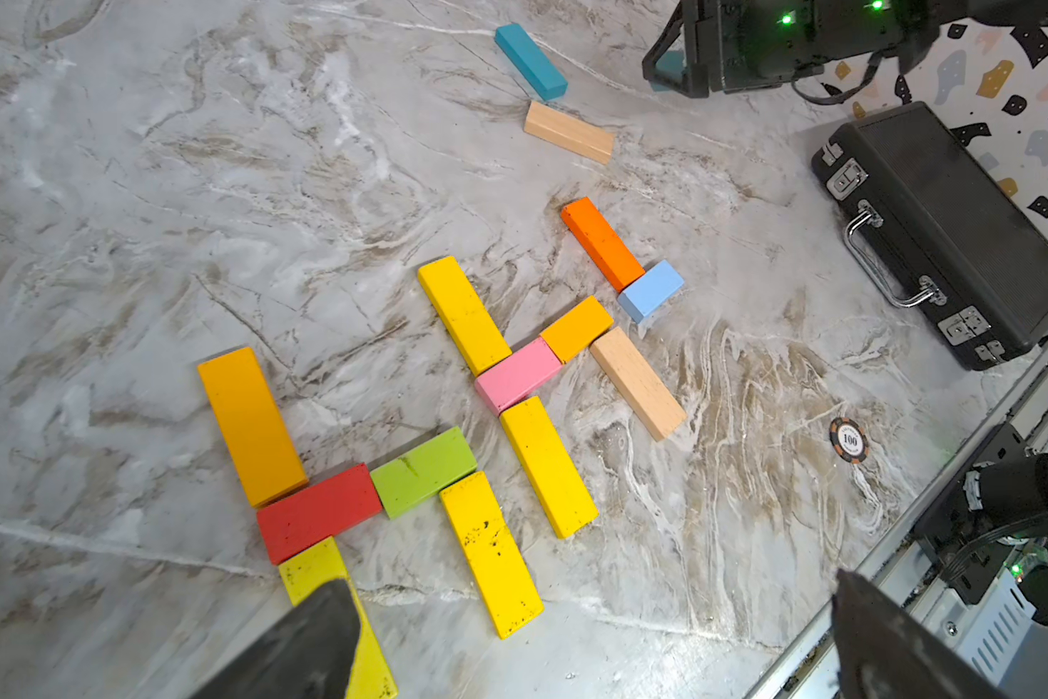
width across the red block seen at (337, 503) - 3.0 centimeters
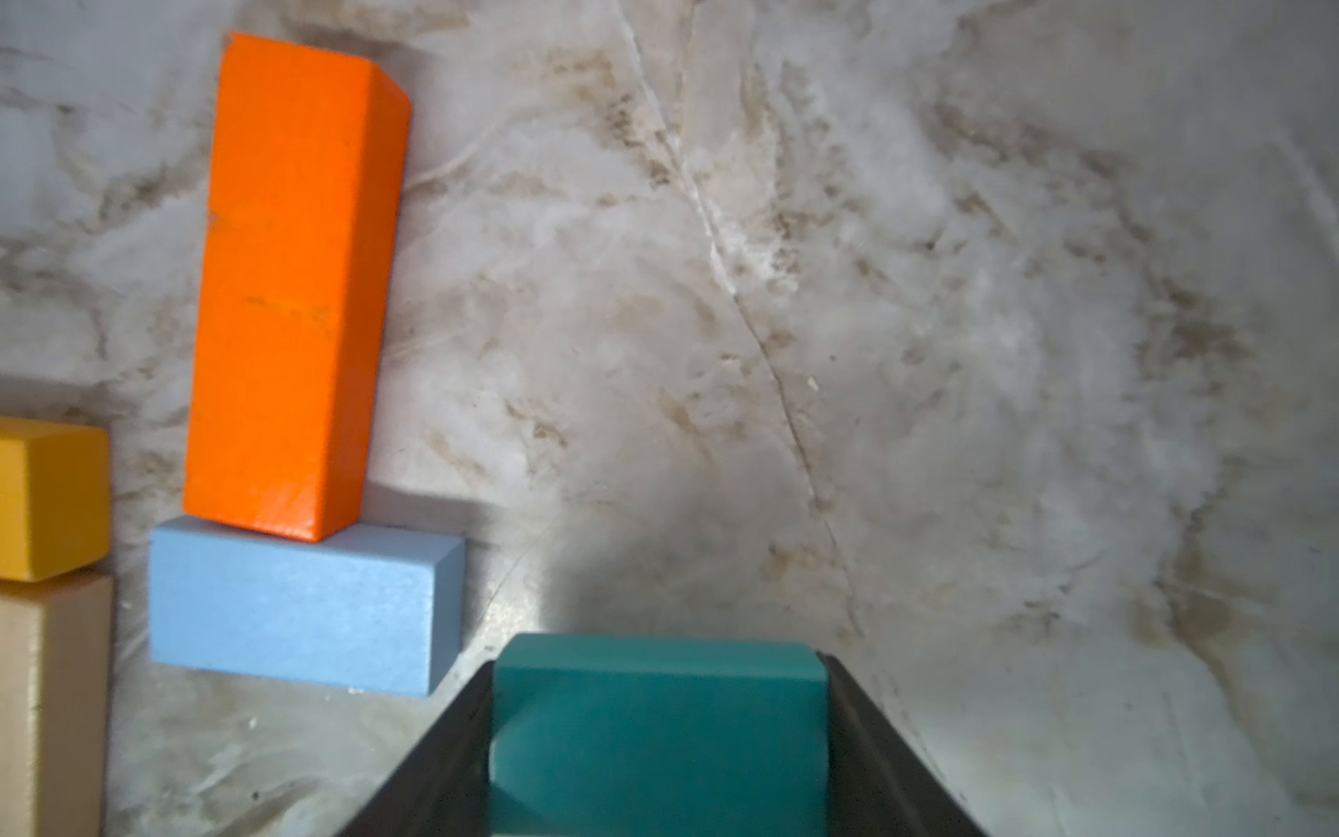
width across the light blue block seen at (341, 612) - 2.8 centimeters
